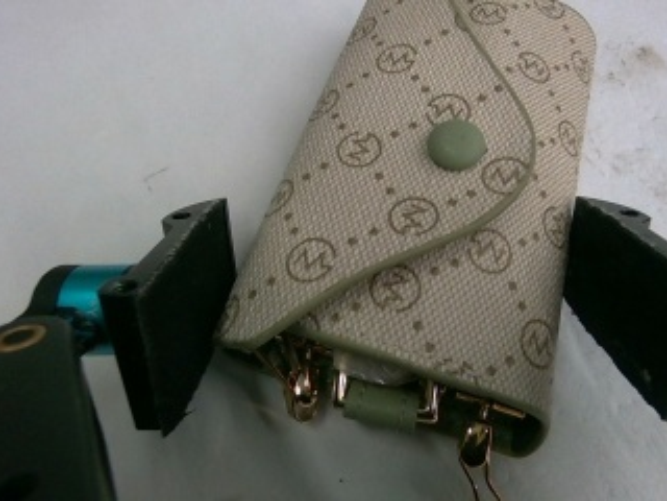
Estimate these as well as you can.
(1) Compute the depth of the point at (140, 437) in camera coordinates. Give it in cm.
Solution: The point at (140, 437) has a depth from the camera of 8.9 centimetres.
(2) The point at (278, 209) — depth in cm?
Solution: As far as I can tell, the point at (278, 209) is 8.6 centimetres from the camera.
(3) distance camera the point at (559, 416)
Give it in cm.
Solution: Along the camera's viewing axis, the point at (559, 416) is 9.0 centimetres out.
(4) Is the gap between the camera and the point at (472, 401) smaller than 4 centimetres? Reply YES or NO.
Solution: NO
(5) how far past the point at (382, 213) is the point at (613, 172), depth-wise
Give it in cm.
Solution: Behind the point at (382, 213), at a greater camera distance, sits the point at (613, 172), by 3.7 centimetres.
